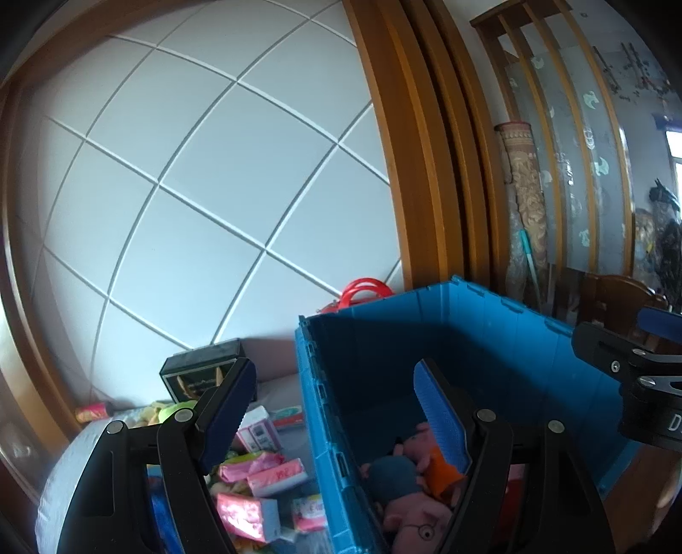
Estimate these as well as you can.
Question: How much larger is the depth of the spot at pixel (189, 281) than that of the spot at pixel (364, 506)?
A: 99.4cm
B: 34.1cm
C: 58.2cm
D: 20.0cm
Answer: C

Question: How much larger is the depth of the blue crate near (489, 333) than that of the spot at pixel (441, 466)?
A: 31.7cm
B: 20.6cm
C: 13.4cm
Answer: C

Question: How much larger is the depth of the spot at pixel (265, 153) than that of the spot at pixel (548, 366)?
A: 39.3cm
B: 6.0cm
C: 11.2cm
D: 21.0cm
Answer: A

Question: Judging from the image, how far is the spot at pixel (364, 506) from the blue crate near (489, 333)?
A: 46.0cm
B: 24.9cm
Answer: A

